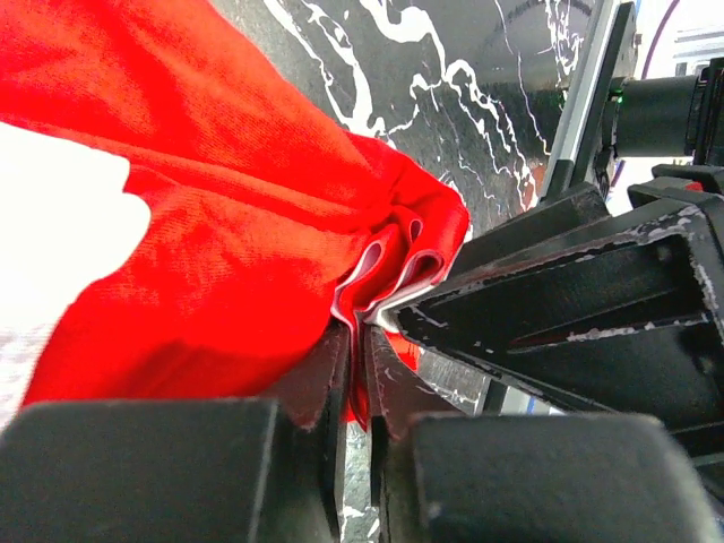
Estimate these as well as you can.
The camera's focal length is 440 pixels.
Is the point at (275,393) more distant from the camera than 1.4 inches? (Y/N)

Y

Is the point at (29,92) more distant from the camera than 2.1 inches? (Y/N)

Y

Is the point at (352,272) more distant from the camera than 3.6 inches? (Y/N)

Y

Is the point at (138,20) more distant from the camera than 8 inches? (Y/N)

N

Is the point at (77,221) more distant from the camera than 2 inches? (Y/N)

Y

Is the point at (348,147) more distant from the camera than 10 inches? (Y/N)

N

